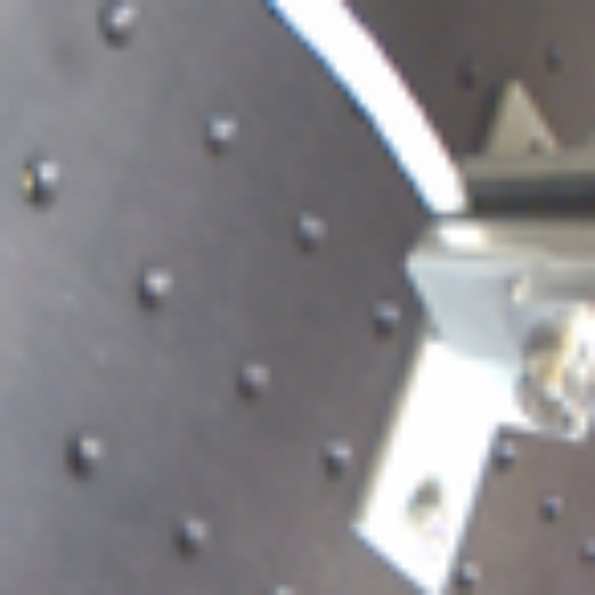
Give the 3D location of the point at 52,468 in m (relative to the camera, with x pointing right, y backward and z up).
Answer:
(-0.040, -0.135, -0.021)

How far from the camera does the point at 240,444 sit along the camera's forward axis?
0.158 meters

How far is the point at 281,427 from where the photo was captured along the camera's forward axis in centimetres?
16.3

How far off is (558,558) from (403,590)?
0.199 ft

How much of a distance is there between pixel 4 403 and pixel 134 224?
32mm

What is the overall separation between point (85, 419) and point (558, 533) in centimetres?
13.9

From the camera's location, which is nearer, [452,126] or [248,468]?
[248,468]

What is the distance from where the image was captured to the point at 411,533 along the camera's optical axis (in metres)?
0.180

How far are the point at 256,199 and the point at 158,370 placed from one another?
3.1 centimetres

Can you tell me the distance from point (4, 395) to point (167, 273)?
0.033 m

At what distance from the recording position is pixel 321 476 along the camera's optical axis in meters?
0.170

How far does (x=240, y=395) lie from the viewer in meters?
0.157

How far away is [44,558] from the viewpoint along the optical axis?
13.4cm

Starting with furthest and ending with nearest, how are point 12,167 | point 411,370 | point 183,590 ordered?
point 411,370 → point 183,590 → point 12,167

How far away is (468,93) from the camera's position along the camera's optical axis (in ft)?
0.634

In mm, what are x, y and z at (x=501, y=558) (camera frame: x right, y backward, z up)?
(51, -207, -49)

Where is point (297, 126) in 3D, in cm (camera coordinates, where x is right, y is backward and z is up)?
(0.0, -16.3, 2.5)

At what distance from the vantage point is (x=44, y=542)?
0.440 ft

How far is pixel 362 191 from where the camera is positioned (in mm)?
174

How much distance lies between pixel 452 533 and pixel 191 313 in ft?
0.253

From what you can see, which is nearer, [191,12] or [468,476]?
[191,12]

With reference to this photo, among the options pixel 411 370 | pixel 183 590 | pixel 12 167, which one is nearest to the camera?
pixel 12 167

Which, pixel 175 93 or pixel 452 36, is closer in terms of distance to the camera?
pixel 175 93
